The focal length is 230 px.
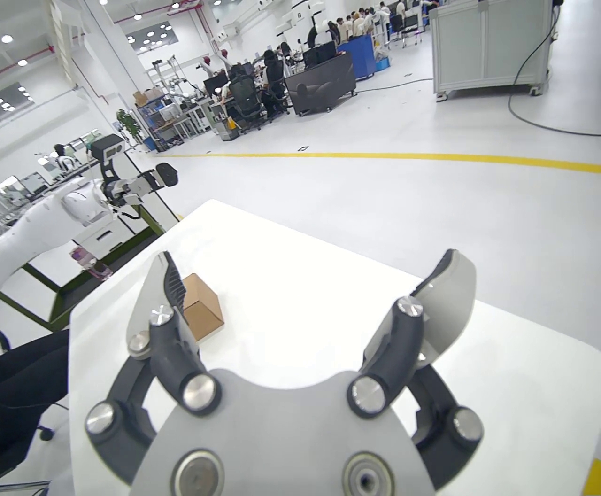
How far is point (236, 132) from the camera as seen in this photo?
3331 millimetres

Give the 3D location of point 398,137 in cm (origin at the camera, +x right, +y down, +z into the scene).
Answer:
(94.7, -92.4, 207.8)

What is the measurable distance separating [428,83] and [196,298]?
3965mm

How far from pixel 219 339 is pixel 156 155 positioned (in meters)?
4.29

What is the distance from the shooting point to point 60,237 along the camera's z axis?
485 mm

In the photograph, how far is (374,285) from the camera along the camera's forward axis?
1.189ft

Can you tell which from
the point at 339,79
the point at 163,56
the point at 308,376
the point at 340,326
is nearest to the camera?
the point at 308,376

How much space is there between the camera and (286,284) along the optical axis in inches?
17.09

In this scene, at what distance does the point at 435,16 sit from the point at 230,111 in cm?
257.7

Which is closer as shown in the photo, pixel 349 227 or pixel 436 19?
pixel 349 227

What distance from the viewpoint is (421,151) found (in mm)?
1779

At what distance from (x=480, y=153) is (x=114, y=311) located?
2.16 meters

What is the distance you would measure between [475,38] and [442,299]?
305.2 centimetres

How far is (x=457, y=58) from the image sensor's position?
2084 millimetres

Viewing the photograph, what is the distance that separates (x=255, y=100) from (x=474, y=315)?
11.652 ft

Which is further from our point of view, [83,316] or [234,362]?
[83,316]

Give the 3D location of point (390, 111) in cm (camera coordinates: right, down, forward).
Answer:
(111.4, -150.3, 264.2)

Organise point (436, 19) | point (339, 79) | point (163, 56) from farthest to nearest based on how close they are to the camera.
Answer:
point (163, 56) → point (339, 79) → point (436, 19)

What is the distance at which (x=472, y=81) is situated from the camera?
2125 millimetres

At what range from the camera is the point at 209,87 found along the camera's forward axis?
10.237 ft

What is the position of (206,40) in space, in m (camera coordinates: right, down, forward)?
(-2.106, -4.484, 4.864)

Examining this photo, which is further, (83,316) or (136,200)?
(83,316)

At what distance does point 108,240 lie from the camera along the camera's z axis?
144.3cm
